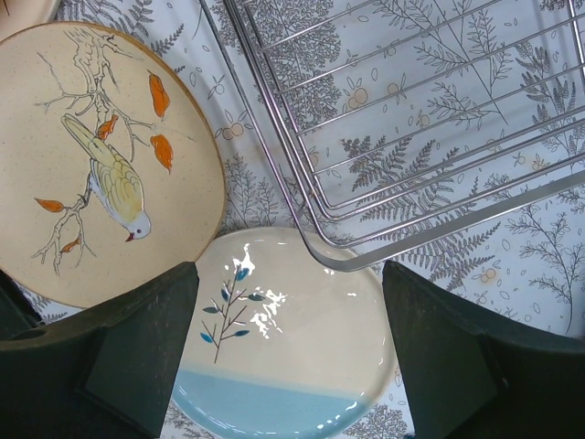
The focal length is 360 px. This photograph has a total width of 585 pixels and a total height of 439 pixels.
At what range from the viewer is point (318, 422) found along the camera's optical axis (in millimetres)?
324

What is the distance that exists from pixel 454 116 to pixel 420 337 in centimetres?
21.7

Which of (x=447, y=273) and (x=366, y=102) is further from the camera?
(x=447, y=273)

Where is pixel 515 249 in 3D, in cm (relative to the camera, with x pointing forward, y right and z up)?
(29.5, 18.5, -2.1)

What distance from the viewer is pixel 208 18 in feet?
0.834

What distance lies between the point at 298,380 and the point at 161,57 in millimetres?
284

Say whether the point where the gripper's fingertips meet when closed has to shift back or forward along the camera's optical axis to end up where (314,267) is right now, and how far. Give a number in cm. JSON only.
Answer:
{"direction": "forward", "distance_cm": 14.4}

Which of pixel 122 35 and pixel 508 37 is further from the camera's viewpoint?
pixel 508 37

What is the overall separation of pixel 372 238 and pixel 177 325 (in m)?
0.200

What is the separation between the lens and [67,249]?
0.282 meters

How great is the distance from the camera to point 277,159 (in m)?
0.278

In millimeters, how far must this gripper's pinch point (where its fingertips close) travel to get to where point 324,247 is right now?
145

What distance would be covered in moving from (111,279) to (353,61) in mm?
248

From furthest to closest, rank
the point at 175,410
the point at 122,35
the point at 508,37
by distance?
1. the point at 175,410
2. the point at 508,37
3. the point at 122,35

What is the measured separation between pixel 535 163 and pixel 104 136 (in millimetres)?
330

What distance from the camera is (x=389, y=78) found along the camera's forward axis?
26.4 centimetres

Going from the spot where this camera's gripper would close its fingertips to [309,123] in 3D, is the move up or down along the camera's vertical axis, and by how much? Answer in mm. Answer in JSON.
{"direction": "up", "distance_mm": 95}

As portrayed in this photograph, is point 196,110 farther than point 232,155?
No

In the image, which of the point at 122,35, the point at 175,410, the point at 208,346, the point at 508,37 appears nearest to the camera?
the point at 122,35

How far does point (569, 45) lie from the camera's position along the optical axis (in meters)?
0.258

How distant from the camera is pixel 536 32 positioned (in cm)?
25.7

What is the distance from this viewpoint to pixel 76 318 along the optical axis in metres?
0.087

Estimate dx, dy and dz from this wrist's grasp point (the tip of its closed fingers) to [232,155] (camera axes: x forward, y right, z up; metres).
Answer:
(0.128, -0.045, 0.071)

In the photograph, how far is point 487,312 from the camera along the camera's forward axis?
9.2 centimetres

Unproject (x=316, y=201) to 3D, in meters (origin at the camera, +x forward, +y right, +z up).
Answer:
(0.286, 0.019, 0.017)

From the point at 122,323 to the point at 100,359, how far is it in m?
0.011

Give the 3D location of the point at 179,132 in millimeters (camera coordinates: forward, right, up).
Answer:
(259, -82, 66)
